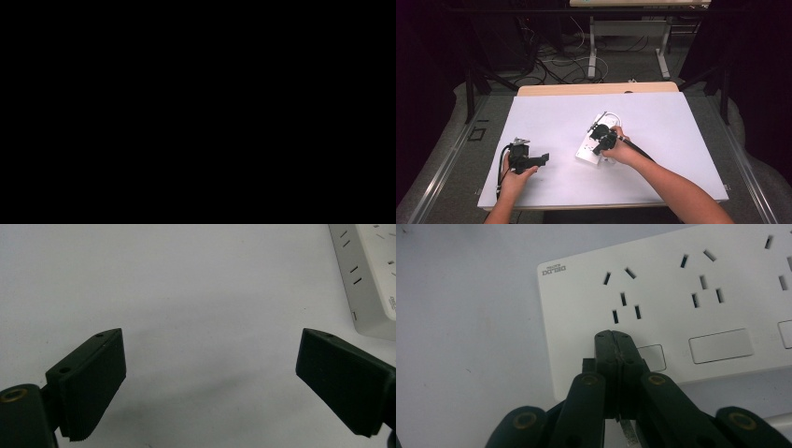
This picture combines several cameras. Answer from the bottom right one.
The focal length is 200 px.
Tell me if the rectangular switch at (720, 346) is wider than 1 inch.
no
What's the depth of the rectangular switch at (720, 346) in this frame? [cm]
10.5
